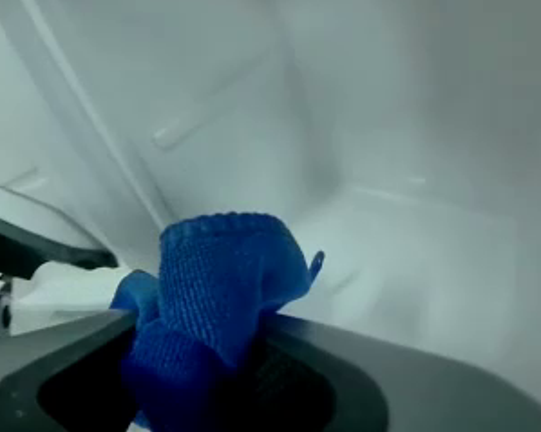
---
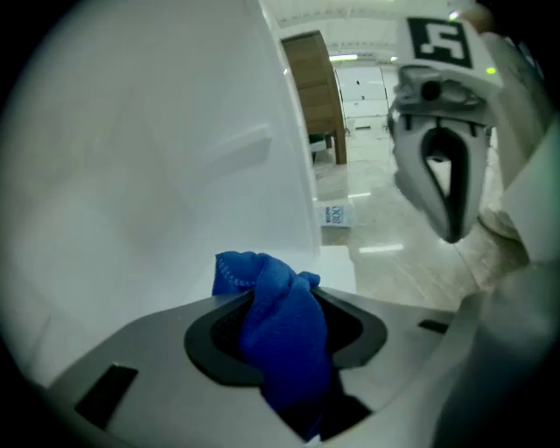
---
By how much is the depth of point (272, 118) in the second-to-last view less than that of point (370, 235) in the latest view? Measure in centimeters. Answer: 3.4 centimeters.
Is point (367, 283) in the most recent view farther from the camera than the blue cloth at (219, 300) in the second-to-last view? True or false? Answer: True.
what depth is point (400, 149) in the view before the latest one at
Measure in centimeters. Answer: 22.6 centimeters.
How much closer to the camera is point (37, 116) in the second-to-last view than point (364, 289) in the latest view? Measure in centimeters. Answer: 5.9 centimeters.
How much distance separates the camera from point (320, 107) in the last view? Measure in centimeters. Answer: 52.7 centimeters.
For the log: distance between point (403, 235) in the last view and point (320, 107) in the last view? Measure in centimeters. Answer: 69.0 centimeters.
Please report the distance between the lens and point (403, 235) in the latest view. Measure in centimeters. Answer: 22.1 centimeters.
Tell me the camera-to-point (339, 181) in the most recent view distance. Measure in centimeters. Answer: 50.1 centimeters.
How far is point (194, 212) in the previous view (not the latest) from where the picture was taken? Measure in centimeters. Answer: 19.9 centimeters.
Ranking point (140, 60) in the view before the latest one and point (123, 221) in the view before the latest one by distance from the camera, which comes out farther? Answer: Point (123, 221) in the view before the latest one.
